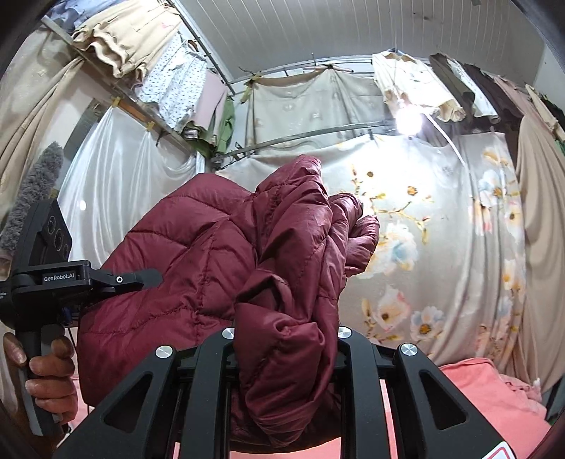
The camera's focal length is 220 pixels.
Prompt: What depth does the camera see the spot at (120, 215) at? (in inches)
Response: About 27.4 inches from the camera.

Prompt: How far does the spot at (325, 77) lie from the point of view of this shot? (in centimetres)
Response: Estimated at 117.1 centimetres.

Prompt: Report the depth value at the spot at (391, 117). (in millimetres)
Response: 974 millimetres or so.

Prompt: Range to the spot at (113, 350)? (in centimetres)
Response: 9.3 centimetres, roughly.

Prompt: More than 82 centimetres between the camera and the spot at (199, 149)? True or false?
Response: true

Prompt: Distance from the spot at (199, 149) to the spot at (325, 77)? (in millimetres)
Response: It comes to 962 millimetres.

